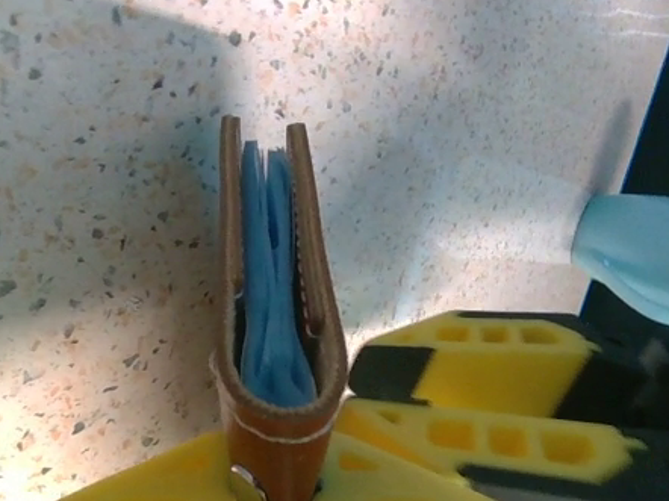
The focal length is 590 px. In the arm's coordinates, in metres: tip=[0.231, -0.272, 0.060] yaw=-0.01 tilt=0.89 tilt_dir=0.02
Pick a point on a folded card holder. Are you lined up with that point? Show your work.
Folded card holder: pixel (270, 265)
Spot straight below the gripper: (85, 347)
Gap right in the image: about 0.005 m
Gap up in the image: about 0.032 m
Image right, in the arm's axes = (cos(yaw), sin(yaw)) = (cos(-0.01), sin(-0.01)) = (1.000, -0.010)
Image up, in the arm's axes = (-sin(yaw), cos(yaw)) = (0.010, 1.000)
Move = gap right * image right + gap up * image up = 0.005 * (1.000, -0.010) + 0.032 * (0.010, 1.000) = (0.005, 0.032) m
New position = tip + move = (0.231, -0.272) + (0.005, 0.032) = (0.236, -0.240) m
Length of the move = sqrt(0.005^2 + 0.032^2) = 0.032 m
Lined up (within 0.02 m)? 0.032 >= 0.02, so no
